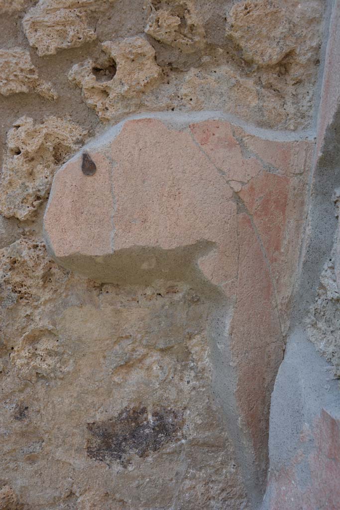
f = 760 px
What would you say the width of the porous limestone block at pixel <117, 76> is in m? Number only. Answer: 0.13
